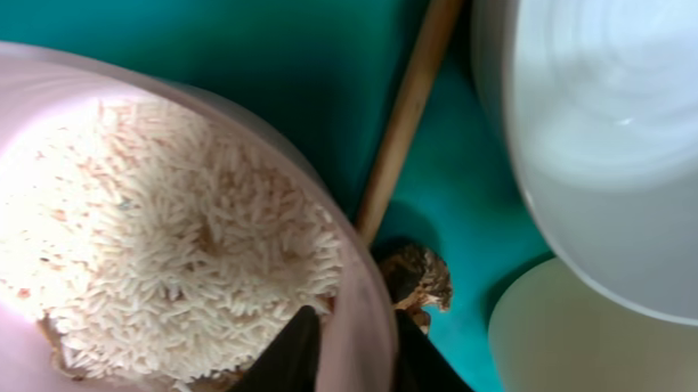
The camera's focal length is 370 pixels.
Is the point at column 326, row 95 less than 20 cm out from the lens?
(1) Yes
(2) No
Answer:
(1) Yes
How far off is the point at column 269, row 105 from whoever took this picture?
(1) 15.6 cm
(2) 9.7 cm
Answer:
(2) 9.7 cm
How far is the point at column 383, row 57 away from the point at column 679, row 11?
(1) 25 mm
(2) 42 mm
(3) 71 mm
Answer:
(3) 71 mm
